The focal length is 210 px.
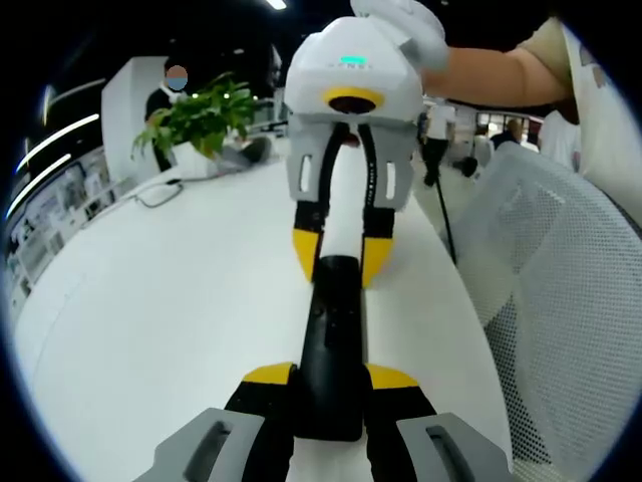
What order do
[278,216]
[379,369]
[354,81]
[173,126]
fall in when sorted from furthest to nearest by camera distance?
[173,126] > [278,216] > [379,369] > [354,81]

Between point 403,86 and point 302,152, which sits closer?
point 403,86

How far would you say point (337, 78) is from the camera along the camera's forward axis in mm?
70

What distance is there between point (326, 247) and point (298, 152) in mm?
117

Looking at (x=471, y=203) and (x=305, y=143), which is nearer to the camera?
(x=305, y=143)

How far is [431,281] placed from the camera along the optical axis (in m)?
0.186

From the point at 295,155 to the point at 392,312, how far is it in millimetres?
139

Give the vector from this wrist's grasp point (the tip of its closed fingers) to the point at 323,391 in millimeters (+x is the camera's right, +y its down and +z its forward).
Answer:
(-2, 19, -27)

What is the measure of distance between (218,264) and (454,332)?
9.34 inches

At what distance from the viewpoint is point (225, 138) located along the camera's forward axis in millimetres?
465

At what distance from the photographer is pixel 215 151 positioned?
46.8cm

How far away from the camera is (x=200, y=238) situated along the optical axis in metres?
0.253

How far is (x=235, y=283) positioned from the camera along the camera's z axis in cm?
18.6

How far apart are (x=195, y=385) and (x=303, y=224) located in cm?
14.3

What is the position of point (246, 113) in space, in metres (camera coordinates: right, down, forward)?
(-0.252, -0.428, 0.478)

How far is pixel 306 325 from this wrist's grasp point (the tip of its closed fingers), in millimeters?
32

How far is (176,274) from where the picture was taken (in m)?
0.194

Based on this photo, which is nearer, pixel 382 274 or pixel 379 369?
pixel 379 369

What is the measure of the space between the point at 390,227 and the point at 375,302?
0.062 m

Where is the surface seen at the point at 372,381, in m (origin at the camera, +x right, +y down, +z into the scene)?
(0.018, 0.055, 0.084)

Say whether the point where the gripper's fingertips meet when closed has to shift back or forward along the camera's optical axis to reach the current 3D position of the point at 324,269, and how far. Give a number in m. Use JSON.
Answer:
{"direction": "forward", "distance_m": 0.055}

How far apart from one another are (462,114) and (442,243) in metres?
4.012

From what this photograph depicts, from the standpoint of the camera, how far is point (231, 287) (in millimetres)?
182

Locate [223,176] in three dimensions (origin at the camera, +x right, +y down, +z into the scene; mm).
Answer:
(-314, -241, 521)

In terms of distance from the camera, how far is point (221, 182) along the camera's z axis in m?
0.473

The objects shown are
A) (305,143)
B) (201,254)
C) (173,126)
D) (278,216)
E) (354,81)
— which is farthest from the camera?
(173,126)

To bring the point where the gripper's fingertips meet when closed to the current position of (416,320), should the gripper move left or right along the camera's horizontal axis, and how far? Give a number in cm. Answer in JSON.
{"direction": "right", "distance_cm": 6.9}
